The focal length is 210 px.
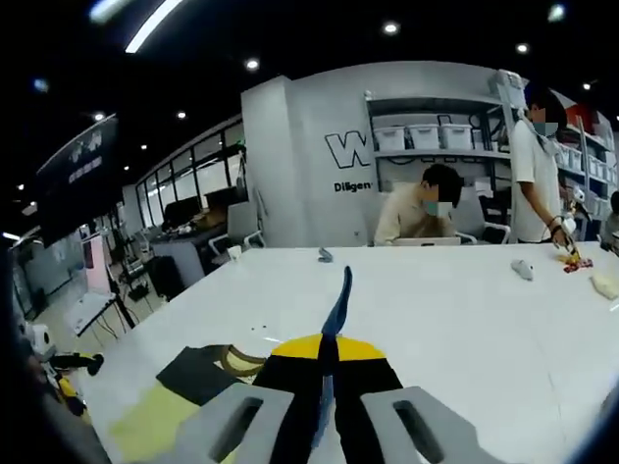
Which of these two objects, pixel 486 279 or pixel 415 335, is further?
pixel 486 279

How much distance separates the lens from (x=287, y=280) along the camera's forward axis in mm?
614

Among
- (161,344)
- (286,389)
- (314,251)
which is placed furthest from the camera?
(314,251)

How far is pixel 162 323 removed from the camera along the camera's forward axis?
47.1 centimetres

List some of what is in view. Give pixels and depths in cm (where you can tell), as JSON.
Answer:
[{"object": "blue fabric", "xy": [337, 316]}, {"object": "grey garment", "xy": [199, 374], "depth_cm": 30.1}]

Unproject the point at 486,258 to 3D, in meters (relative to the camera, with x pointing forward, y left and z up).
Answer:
(0.477, -0.557, -0.077)

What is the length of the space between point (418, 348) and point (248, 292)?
1.562ft

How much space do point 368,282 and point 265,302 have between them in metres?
0.282

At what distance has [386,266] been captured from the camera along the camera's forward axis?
1.915 ft

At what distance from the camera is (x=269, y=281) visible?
0.625m

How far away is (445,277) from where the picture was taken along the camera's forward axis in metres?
0.461

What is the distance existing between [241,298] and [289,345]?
51.7 centimetres

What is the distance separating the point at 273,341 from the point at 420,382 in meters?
0.296

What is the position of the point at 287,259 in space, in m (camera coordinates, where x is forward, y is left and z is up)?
(0.748, 0.079, -0.100)

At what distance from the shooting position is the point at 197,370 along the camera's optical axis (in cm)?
31.1

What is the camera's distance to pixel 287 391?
0.058 meters

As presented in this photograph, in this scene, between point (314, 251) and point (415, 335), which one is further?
point (314, 251)

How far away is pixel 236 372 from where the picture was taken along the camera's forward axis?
0.309 m
